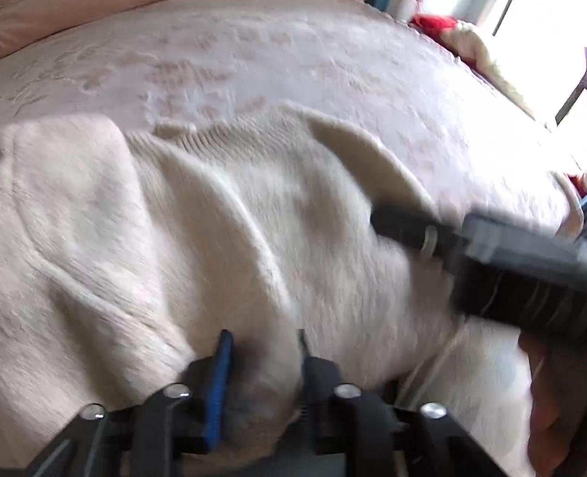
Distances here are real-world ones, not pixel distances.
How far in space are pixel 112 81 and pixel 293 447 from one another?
482 mm

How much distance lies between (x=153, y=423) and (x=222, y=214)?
4.64 inches

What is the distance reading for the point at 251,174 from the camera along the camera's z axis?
0.669 ft

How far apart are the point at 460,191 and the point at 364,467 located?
0.35 metres

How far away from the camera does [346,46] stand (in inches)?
21.06

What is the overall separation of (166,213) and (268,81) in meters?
0.28

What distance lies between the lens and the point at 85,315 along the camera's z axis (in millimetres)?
95

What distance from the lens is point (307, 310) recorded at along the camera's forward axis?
16.0cm

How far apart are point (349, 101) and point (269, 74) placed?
0.396 feet

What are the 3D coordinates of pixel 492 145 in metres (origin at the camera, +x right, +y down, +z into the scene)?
(0.394, -0.190, 0.441)

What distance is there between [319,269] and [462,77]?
921mm

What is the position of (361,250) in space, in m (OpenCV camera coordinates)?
(0.044, 0.007, 0.181)

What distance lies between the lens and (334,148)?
8.96 inches

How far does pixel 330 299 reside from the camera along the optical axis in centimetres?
16.6

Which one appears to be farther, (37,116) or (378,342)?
(37,116)

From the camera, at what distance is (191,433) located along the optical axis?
5.6cm

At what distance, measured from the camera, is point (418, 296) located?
181 mm

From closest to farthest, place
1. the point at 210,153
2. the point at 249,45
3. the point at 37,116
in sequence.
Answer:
the point at 210,153 < the point at 37,116 < the point at 249,45

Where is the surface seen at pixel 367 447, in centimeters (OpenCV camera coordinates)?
(1.8, 4.7, 5.1)

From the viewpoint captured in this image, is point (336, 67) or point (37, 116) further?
point (336, 67)

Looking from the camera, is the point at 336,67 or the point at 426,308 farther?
the point at 336,67

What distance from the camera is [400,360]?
6.74 inches

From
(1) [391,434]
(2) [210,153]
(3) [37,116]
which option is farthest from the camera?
(3) [37,116]
